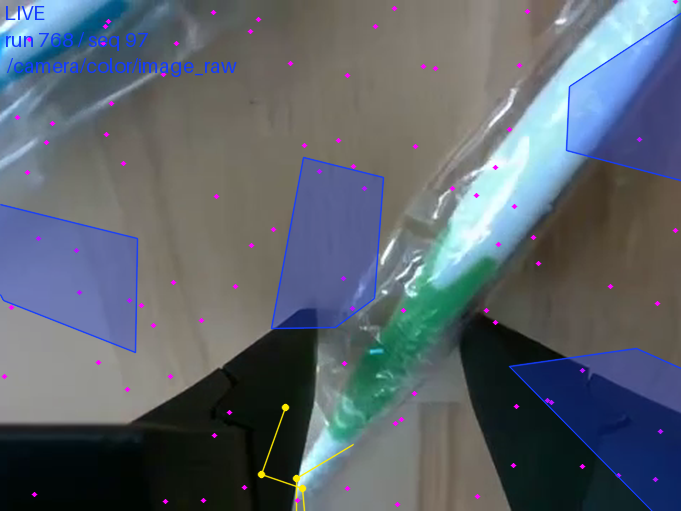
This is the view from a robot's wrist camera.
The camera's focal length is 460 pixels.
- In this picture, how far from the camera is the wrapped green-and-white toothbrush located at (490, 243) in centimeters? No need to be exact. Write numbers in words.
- eight centimetres
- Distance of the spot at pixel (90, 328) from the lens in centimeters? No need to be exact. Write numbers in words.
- ten centimetres
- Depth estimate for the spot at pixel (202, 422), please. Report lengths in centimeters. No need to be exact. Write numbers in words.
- six centimetres
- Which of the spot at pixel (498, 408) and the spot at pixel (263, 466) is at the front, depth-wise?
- the spot at pixel (263, 466)
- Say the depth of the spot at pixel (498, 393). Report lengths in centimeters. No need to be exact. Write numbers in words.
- nine centimetres
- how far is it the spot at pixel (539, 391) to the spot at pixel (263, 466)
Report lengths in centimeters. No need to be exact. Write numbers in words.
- four centimetres
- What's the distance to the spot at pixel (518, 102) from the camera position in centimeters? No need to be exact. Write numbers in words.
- eight centimetres
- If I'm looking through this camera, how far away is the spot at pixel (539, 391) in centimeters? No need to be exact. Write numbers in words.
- seven centimetres
